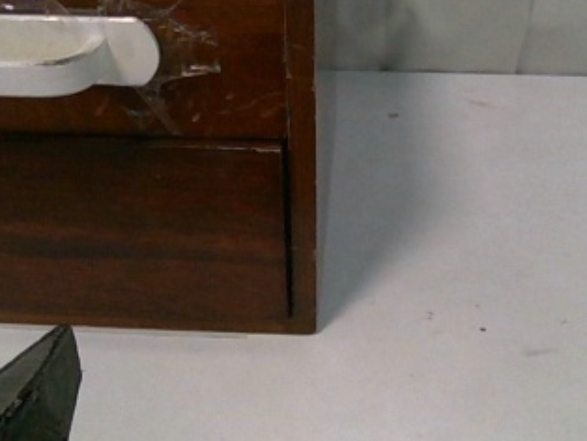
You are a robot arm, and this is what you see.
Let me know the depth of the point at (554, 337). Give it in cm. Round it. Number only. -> 40
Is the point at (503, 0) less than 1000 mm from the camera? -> yes
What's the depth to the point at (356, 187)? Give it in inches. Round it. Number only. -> 21
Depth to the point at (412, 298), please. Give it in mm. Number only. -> 427
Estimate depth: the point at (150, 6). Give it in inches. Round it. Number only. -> 12
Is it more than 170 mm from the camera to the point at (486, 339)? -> yes
